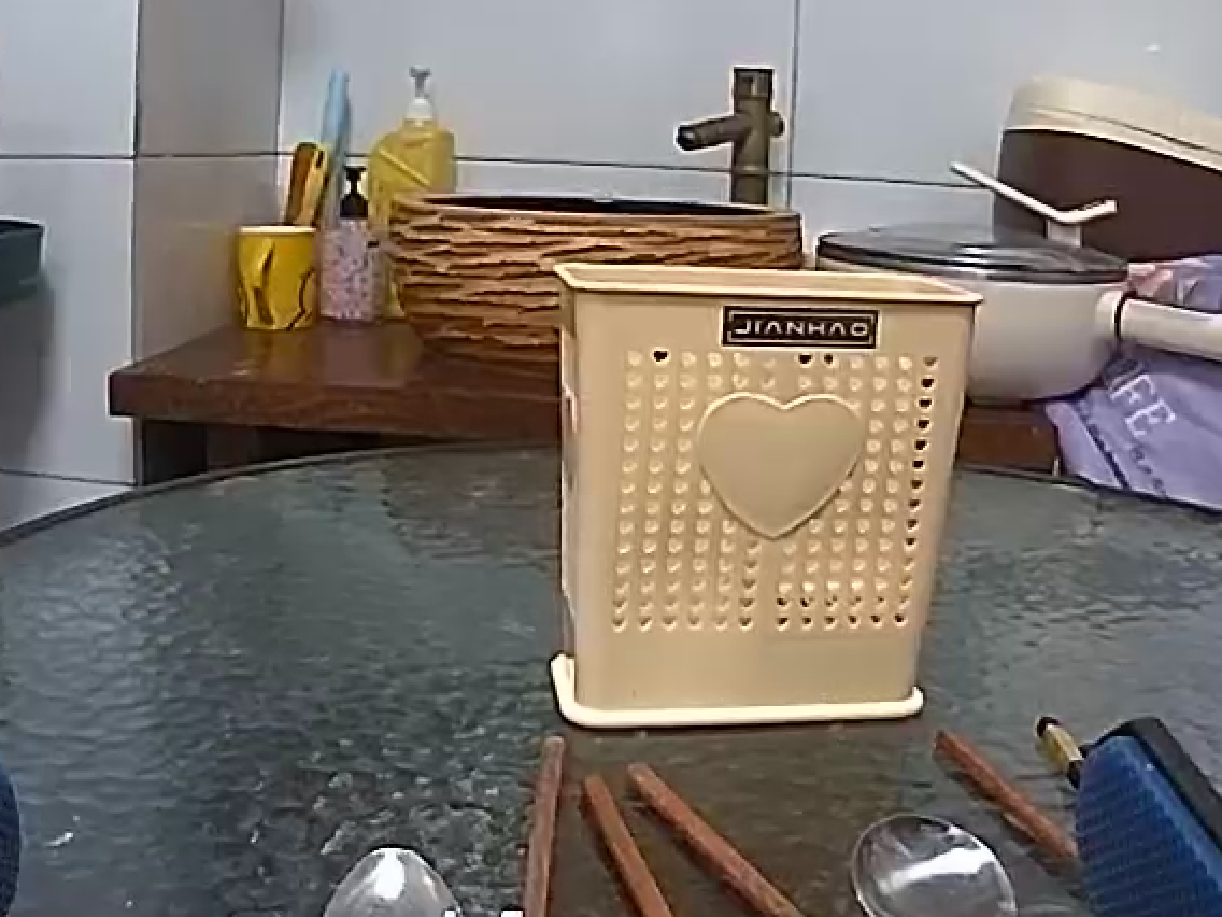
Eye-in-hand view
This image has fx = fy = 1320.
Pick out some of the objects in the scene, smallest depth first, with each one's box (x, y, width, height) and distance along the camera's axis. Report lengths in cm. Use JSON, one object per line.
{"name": "cream plastic basket", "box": [553, 265, 426, 463], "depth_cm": 43.8}
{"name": "woven wicker basket", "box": [389, 198, 416, 166], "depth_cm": 110.7}
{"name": "yellow soap bottle", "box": [364, 67, 94, 185], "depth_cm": 143.8}

